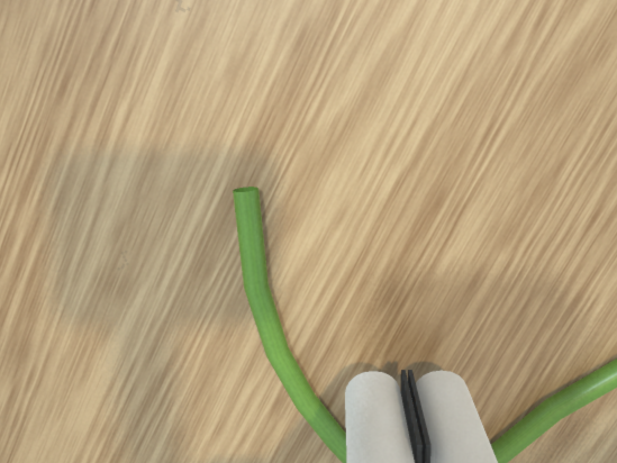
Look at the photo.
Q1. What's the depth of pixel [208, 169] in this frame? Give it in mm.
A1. 128

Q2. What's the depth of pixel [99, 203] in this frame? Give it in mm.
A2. 131

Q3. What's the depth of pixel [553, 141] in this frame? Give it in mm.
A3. 125

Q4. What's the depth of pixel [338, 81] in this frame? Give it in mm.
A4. 122

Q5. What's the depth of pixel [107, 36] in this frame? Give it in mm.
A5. 121

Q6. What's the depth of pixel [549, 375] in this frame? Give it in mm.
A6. 141

